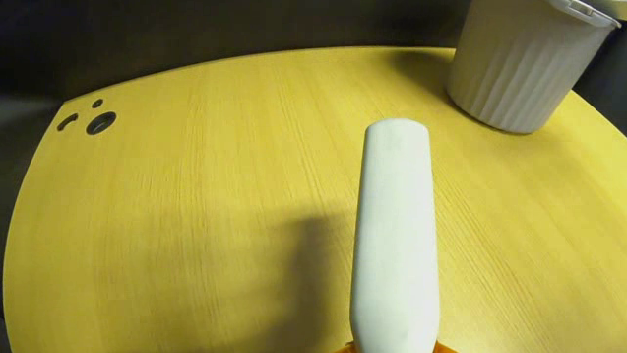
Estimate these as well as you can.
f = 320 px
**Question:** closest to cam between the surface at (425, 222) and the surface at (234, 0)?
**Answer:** the surface at (425, 222)

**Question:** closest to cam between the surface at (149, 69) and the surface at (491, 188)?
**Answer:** the surface at (491, 188)

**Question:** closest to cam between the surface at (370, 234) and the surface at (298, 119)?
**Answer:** the surface at (370, 234)

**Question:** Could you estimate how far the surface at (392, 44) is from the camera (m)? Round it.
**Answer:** 0.52m

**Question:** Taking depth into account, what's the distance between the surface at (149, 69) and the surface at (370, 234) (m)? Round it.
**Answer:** 0.49m

